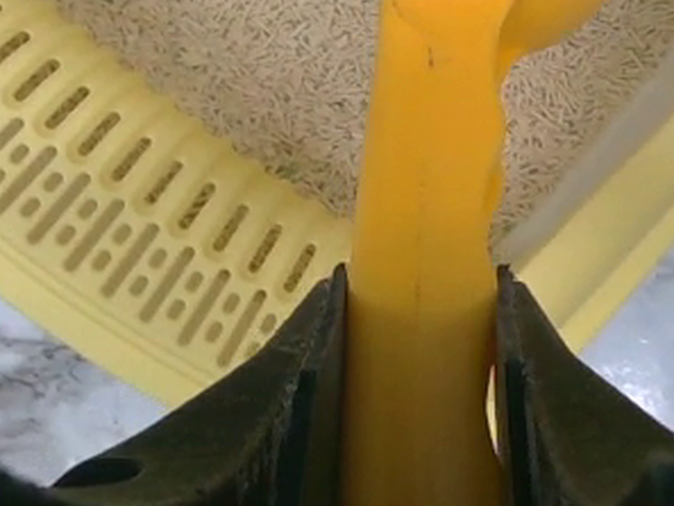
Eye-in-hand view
shallower of the point at (x=23, y=232) and the point at (x=666, y=10) ... The point at (x=23, y=232).
Euclidean distance the point at (x=398, y=427) to the point at (x=23, y=232) ... 186 millimetres.
depth reading for the point at (x=672, y=187) ... 230 millimetres.
line length the point at (x=666, y=10) to the point at (x=114, y=130) ... 212 millimetres.
